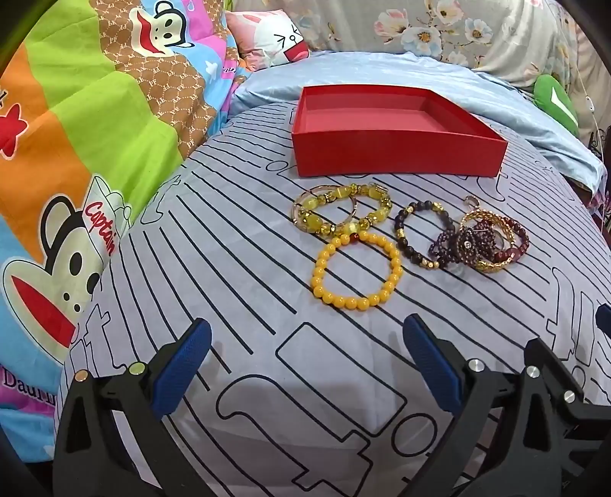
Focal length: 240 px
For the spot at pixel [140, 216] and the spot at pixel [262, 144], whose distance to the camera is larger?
the spot at pixel [262, 144]
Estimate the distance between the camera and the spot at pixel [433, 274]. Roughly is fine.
around 15 centimeters
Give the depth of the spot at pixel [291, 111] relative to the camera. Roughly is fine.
around 40 centimeters
